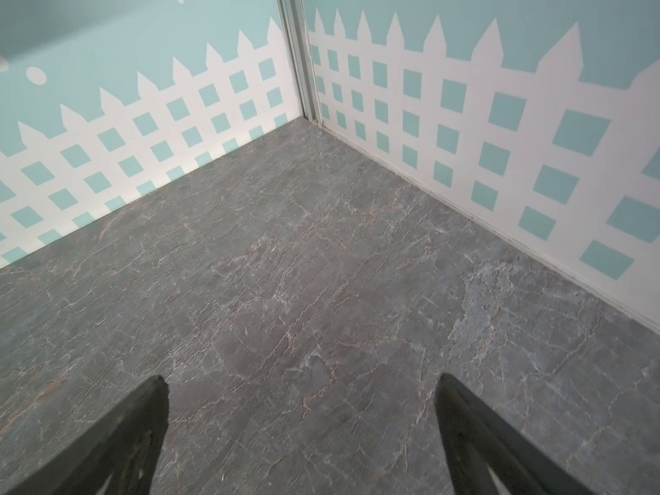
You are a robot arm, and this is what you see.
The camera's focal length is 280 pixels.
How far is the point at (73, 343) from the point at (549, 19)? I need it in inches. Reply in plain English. Looks like 20.9 in.
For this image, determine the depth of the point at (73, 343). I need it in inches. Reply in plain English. 11.4 in.
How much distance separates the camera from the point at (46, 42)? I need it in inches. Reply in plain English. I'd estimate 13.0 in.
